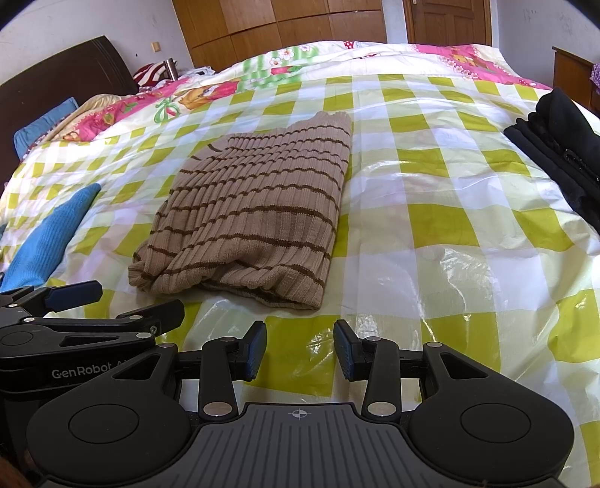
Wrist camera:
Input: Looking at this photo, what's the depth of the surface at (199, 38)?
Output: 1.733 m.
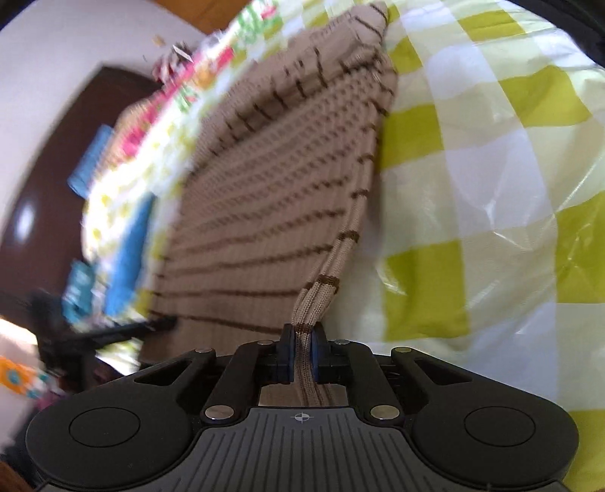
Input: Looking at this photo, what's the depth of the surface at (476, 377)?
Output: 0.063 m.
